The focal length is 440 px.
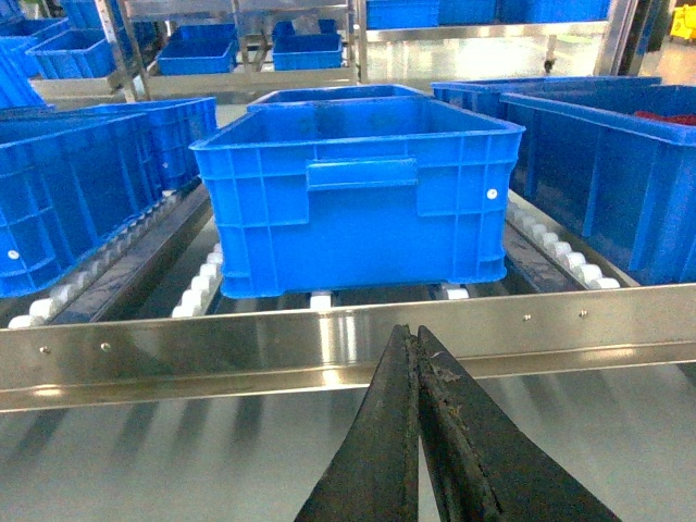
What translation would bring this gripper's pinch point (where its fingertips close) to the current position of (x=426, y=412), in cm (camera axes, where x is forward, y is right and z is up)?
(-2.4, 0.3, -0.3)

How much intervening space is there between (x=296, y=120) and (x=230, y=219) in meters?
0.372

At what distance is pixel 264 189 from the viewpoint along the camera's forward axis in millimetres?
403

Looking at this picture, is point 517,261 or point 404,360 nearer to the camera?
point 404,360

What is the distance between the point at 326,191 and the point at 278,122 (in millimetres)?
368

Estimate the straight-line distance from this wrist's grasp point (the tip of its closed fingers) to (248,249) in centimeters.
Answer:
36.1

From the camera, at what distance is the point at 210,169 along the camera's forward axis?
39.8cm

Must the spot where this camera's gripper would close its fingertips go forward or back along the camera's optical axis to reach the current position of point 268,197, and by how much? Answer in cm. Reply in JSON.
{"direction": "forward", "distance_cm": 30.8}

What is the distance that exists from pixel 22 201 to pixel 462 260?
1.557 feet

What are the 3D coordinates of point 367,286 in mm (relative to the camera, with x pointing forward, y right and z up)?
(480, 12, -19)

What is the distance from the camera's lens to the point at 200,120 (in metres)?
1.095

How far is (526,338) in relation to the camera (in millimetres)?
494

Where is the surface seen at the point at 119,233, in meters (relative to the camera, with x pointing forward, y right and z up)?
(0.639, -0.350, 0.053)

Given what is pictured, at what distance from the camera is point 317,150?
0.397m

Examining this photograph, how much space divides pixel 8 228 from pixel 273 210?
298 mm

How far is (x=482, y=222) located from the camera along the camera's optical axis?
438 mm

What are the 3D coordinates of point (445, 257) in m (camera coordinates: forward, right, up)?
(0.453, 0.092, 0.013)

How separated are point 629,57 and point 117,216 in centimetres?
102.3

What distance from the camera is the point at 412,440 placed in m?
0.069

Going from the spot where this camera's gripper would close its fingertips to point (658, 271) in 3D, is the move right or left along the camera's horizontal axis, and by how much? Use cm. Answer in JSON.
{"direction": "right", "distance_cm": 30.0}

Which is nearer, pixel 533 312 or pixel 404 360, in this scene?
pixel 404 360

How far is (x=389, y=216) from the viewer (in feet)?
1.399

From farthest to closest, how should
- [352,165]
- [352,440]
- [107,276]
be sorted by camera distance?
[107,276]
[352,165]
[352,440]

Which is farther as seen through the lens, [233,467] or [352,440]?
[233,467]

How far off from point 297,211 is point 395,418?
0.360m

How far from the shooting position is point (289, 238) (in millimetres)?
437

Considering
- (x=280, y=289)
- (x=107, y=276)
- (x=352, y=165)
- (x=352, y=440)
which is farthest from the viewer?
(x=107, y=276)
